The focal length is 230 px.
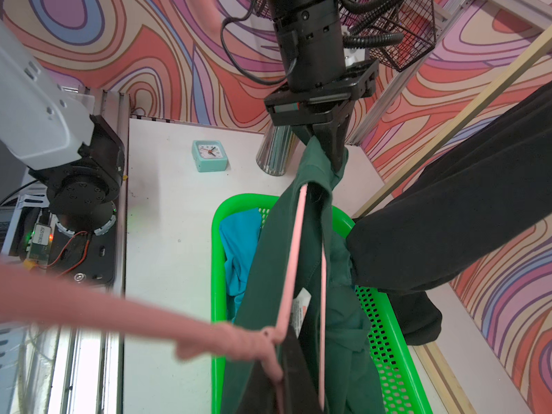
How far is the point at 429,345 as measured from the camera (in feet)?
1.385

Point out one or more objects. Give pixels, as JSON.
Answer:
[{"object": "pink hanger", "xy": [296, 243]}]

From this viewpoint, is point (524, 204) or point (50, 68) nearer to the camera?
point (524, 204)

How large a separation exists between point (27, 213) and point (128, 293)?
174mm

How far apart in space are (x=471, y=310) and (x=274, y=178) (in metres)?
0.600

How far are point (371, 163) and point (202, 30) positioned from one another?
60.7 centimetres

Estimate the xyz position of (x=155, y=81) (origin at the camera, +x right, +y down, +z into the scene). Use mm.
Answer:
(-272, -265, 531)

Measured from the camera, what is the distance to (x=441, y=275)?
0.765ft

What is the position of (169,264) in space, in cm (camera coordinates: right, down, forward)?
(-16.6, 8.4, 36.6)

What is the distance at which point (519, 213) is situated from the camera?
0.175 m

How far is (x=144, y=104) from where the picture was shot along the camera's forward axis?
1.841ft

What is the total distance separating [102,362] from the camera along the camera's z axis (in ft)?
0.910

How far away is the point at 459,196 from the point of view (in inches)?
7.63

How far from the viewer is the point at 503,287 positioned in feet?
1.748

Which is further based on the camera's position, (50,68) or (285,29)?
(50,68)

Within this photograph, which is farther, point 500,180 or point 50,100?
point 50,100

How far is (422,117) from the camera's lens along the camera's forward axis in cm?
67.9

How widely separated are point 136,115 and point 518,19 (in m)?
0.870
